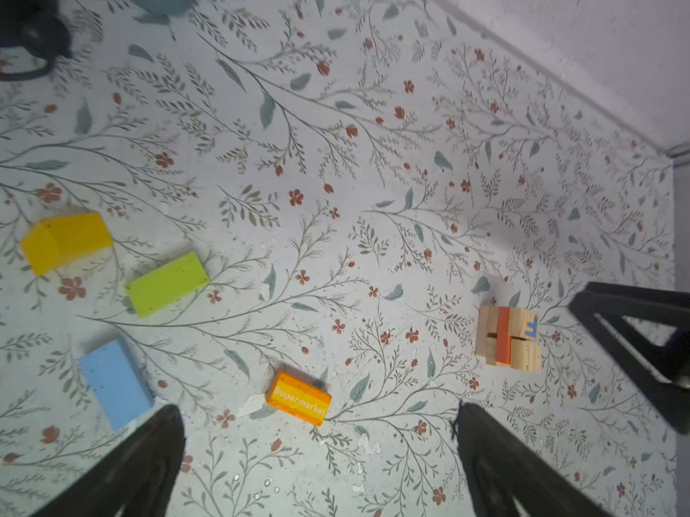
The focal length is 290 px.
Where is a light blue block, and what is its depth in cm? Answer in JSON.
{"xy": [108, 365], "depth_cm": 22.9}
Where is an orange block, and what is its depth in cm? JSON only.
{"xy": [294, 397], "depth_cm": 27.3}
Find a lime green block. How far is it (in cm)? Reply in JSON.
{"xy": [177, 278], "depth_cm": 25.1}
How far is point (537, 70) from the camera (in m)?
0.482
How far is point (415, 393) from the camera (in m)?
0.332
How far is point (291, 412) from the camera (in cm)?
27.2
